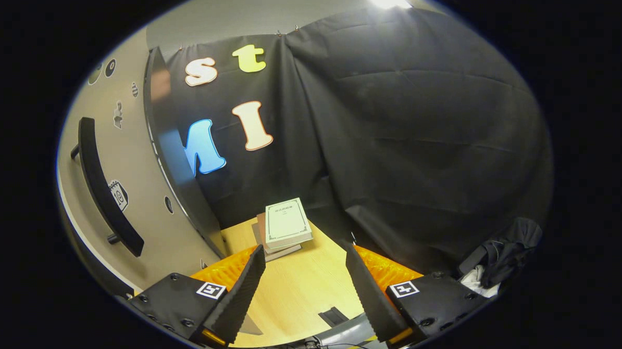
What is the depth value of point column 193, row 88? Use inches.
23.2 inches
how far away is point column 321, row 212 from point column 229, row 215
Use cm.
54.4 centimeters
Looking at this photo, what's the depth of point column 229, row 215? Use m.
0.793 meters
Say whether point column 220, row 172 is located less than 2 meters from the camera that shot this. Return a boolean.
true
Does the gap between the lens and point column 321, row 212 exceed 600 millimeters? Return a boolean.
true
